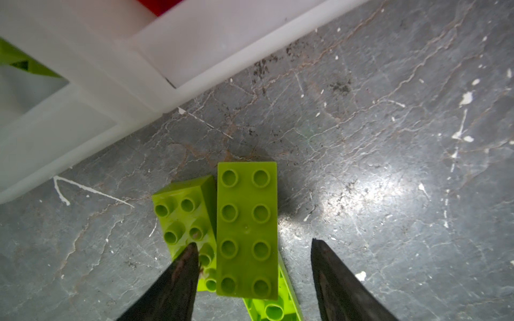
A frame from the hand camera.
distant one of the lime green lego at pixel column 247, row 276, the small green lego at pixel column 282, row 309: small green lego
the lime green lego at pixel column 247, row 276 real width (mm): 30
